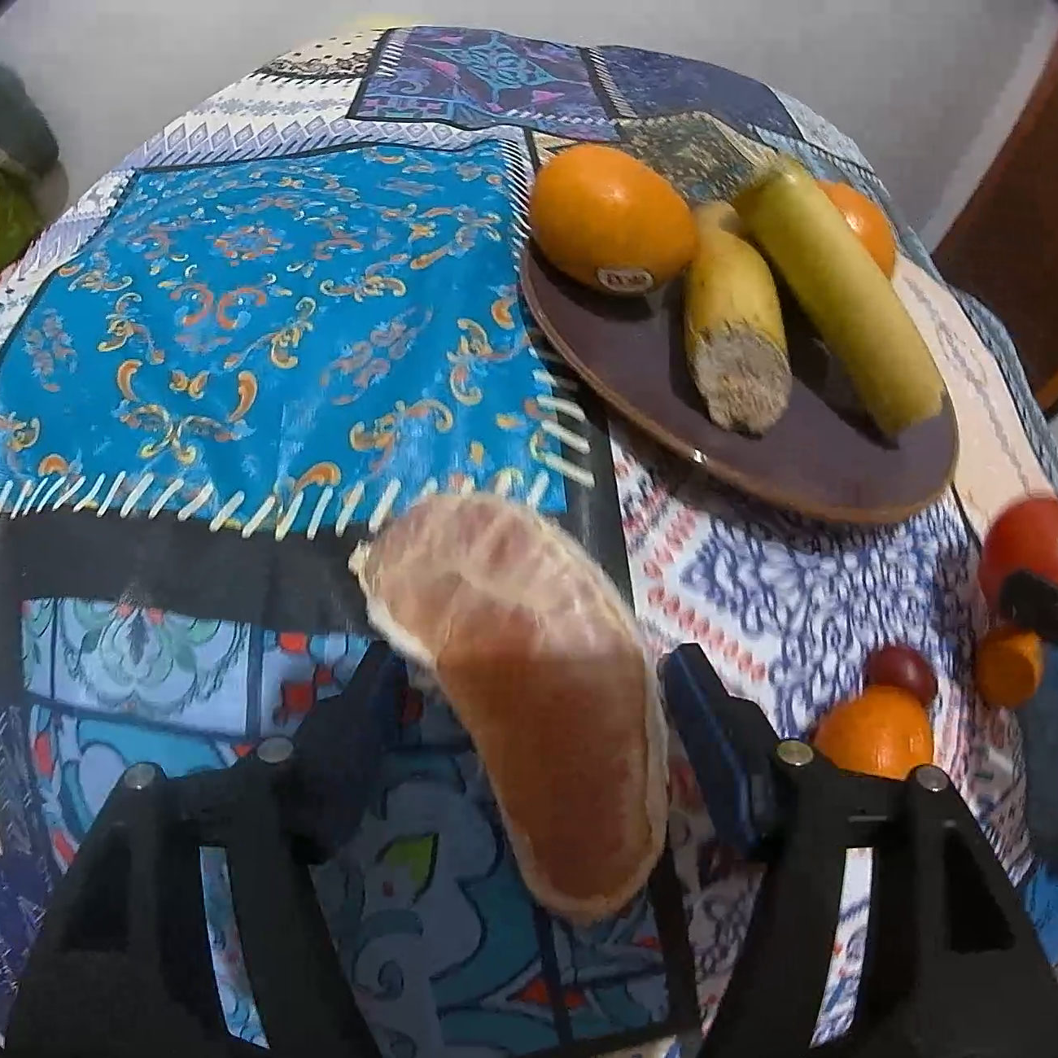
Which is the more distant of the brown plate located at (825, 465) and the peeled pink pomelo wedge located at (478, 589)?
brown plate
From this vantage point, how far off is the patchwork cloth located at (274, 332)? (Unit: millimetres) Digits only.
142
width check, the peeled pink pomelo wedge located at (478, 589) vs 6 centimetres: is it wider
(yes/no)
No
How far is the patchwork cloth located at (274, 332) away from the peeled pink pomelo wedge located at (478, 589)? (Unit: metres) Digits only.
0.11
